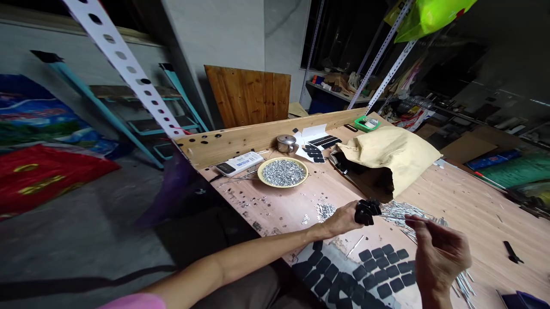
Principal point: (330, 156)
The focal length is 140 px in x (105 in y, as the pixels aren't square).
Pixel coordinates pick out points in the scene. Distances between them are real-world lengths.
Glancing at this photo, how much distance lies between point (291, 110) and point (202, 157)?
4.790 feet

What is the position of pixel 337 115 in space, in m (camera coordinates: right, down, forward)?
(0.046, -0.347, 0.878)

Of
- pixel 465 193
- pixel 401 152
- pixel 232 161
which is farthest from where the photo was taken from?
pixel 465 193

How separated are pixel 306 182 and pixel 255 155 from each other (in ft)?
0.821

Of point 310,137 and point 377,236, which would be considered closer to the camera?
point 377,236

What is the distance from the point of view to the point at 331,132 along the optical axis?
942 millimetres

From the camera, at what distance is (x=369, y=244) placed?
0.429 m

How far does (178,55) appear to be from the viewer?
0.818 metres

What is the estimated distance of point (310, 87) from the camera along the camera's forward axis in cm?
198.0

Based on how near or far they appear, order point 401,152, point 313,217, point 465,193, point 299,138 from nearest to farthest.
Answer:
1. point 313,217
2. point 401,152
3. point 299,138
4. point 465,193

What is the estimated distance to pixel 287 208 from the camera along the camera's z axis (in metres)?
0.452

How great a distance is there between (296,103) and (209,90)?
0.938m

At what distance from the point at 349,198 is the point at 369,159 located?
0.239 meters

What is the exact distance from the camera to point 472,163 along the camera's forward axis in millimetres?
2562

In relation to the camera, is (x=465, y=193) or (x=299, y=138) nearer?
(x=299, y=138)

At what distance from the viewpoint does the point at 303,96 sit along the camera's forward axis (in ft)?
6.855

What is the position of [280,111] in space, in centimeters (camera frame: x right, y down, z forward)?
(-54.1, -64.0, 150.5)

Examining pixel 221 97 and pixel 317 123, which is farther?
pixel 221 97

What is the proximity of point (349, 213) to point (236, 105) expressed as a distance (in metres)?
1.353

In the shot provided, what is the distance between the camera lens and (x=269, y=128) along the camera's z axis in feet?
1.831

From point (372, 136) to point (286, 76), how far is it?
3.594ft

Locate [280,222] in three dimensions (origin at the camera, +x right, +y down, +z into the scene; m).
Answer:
(-0.147, 0.264, 0.415)

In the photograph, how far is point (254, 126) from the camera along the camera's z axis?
1.667ft
